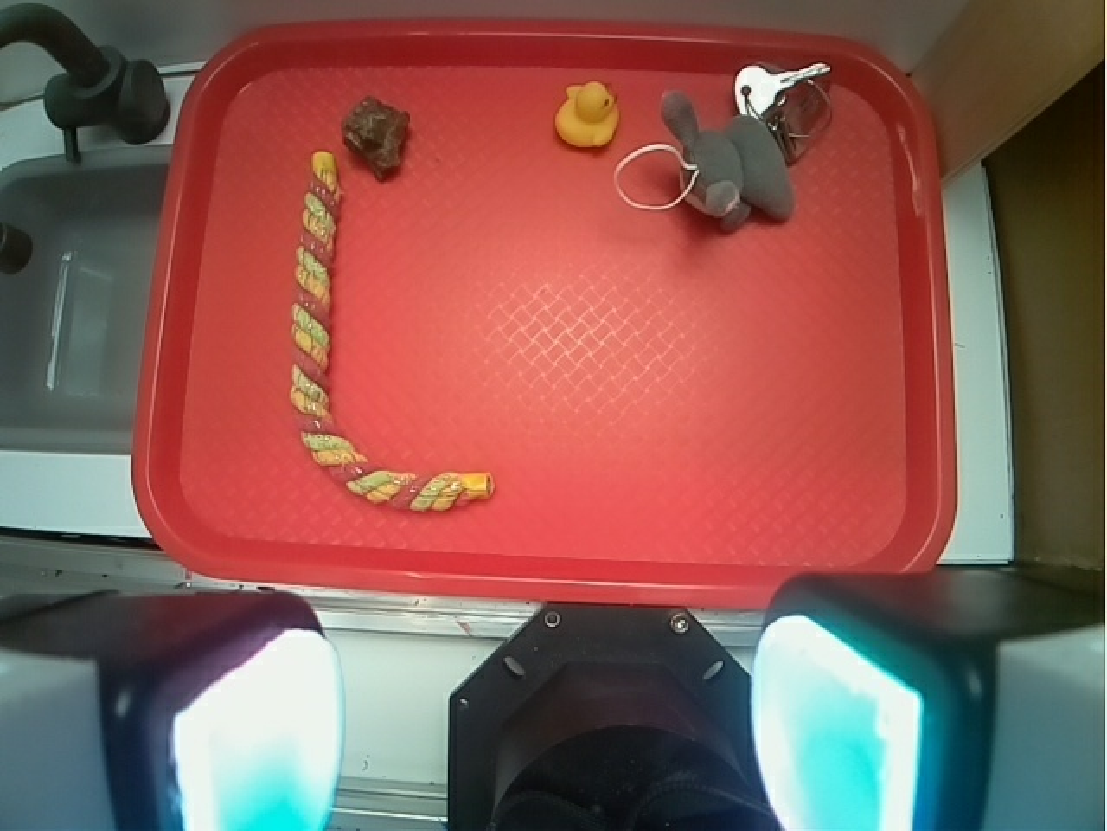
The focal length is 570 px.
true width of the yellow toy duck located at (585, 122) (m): 0.032
